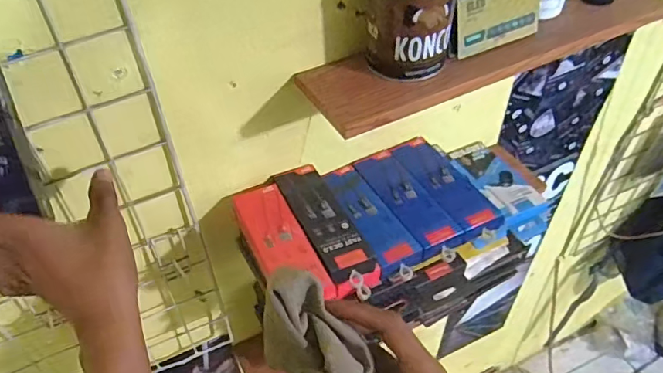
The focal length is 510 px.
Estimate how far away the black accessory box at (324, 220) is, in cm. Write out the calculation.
Opposite edges: (300, 169), (367, 278)
Actual size ≈ 13.4 cm
Apparent size = sqrt((367 - 300)^2 + (278 - 169)^2) = 128 px
Distance = focal length * actual size / apparent size = 510 * 13.4 / 128 = 53.4 cm
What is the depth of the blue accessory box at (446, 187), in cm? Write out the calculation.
Opposite edges: (407, 142), (488, 228)
Actual size ≈ 13.6 cm
Apparent size = sqrt((488 - 407)^2 + (228 - 142)^2) = 118 px
Distance = focal length * actual size / apparent size = 510 * 13.6 / 118 = 58.8 cm
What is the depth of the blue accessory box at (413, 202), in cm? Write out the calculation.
Opposite edges: (371, 156), (445, 244)
Actual size ≈ 13.0 cm
Apparent size = sqrt((445 - 371)^2 + (244 - 156)^2) = 115 px
Distance = focal length * actual size / apparent size = 510 * 13.0 / 115 = 57.7 cm
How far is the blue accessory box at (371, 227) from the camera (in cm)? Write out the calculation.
Opposite edges: (344, 166), (404, 266)
Actual size ≈ 12.9 cm
Apparent size = sqrt((404 - 344)^2 + (266 - 166)^2) = 117 px
Distance = focal length * actual size / apparent size = 510 * 12.9 / 117 = 56.2 cm
